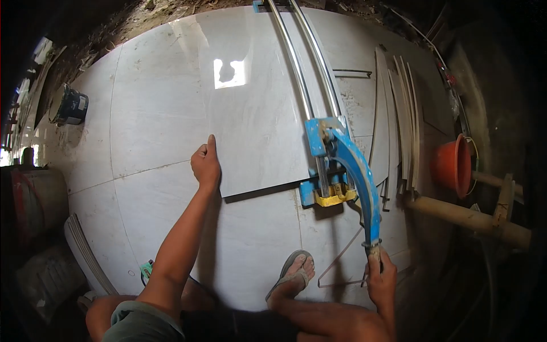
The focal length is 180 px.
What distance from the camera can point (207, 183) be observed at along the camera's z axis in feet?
1.30

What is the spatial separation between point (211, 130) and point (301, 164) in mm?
253

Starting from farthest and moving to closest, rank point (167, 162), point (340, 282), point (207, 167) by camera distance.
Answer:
1. point (340, 282)
2. point (167, 162)
3. point (207, 167)

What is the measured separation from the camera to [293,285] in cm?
47.7

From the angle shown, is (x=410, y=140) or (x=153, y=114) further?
(x=410, y=140)

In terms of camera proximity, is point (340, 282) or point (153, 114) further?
point (340, 282)

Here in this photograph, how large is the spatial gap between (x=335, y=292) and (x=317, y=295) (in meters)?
0.08

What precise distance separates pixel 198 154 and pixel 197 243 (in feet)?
0.69

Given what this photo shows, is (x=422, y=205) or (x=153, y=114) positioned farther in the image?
(x=422, y=205)

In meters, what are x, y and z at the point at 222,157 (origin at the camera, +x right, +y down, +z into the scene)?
(-0.119, -0.068, 0.433)

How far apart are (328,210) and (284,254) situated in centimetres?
19.5

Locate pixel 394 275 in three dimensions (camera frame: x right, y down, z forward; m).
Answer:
(0.252, 0.185, 0.249)

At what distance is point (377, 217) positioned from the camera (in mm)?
290

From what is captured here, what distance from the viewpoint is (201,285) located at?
0.49 meters

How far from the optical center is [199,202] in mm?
372

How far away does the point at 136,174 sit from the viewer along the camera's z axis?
44.0 cm

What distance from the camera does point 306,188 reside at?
48.0cm

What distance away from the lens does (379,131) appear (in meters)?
0.50

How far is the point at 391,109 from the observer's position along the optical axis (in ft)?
1.62

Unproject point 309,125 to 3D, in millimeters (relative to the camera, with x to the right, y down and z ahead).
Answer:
(95, -138, 392)

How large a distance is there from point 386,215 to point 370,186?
409mm

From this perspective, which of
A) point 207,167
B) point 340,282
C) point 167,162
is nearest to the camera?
point 207,167

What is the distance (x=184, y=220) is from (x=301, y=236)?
347 millimetres
